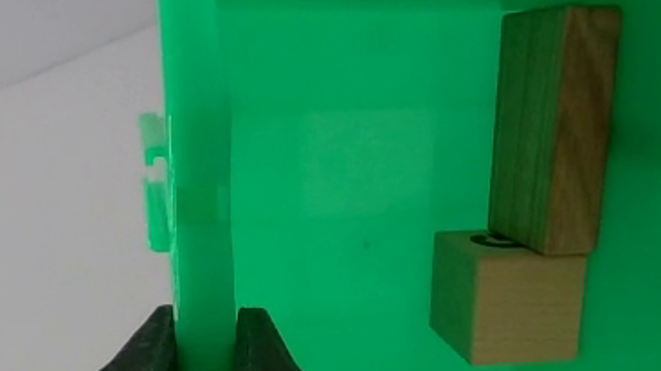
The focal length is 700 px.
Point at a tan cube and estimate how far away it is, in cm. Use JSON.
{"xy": [508, 296], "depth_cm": 19.5}
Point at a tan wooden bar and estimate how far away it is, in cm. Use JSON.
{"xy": [553, 130], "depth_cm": 18.3}
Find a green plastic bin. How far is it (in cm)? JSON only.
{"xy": [379, 49], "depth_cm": 20.0}
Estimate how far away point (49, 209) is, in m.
0.732
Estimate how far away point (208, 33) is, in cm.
13.0
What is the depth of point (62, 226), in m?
0.729
